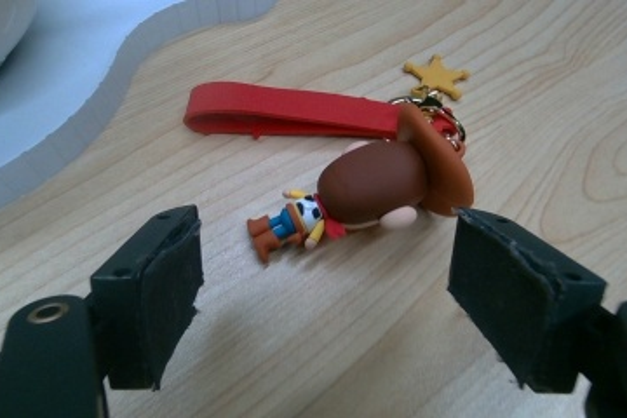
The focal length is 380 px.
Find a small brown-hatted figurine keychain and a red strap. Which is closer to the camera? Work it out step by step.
Small brown-hatted figurine keychain: pixel (394, 175), depth ≈ 11.7 cm
Red strap: pixel (232, 108), depth ≈ 14.6 cm
Depths: 11.7 < 14.6
Closer: small brown-hatted figurine keychain
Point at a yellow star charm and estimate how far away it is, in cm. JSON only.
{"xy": [438, 77], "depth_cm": 17.7}
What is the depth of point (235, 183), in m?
0.144
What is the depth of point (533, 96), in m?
0.175
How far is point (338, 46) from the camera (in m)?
0.189
